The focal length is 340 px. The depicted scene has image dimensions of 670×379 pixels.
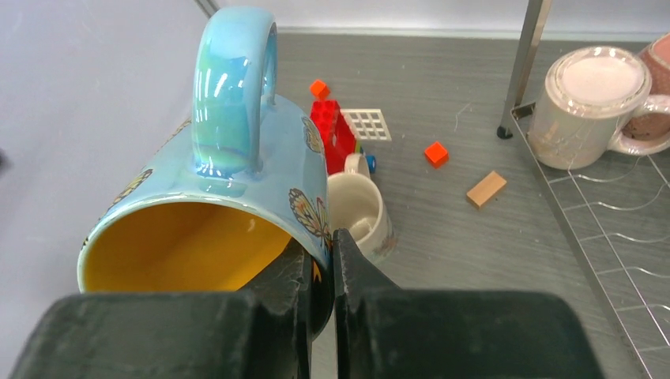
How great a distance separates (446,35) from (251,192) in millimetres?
631

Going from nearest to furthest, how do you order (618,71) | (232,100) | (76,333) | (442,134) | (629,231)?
1. (76,333)
2. (232,100)
3. (618,71)
4. (629,231)
5. (442,134)

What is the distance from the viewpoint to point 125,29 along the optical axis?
66.8cm

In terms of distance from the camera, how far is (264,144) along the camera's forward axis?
12.1 cm

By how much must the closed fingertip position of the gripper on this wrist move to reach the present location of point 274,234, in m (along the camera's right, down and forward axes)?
(-0.023, 0.001, 0.011)

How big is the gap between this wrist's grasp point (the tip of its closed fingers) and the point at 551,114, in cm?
32.4

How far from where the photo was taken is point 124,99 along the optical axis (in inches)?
27.59

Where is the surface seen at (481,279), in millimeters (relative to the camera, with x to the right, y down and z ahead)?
(196, 112, 444)

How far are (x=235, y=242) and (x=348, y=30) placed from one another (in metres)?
0.656

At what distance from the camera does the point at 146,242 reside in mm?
130

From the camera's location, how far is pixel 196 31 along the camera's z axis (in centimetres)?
81.2

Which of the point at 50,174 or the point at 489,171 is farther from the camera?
the point at 50,174

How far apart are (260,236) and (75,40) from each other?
2.214ft

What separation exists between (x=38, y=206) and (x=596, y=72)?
33.37 inches

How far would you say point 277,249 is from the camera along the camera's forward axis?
157mm

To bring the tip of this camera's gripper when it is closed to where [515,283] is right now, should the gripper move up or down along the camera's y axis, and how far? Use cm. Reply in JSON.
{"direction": "down", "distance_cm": 9.6}

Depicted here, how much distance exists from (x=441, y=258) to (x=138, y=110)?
68.1cm

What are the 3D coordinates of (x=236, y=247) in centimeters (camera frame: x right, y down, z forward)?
(-4.3, 2.5, 15.7)

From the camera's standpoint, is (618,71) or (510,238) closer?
(618,71)

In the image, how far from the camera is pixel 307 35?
2.416 ft

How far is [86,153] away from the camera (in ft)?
2.166

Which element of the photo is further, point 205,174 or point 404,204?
point 404,204

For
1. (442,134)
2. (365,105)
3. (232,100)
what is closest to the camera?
(232,100)

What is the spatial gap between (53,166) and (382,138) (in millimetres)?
595

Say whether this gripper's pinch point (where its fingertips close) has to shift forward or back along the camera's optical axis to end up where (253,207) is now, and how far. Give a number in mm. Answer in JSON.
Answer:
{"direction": "back", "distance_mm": 53}

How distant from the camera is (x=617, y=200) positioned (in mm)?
424

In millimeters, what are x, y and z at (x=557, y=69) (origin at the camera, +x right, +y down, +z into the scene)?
(231, -127, 345)
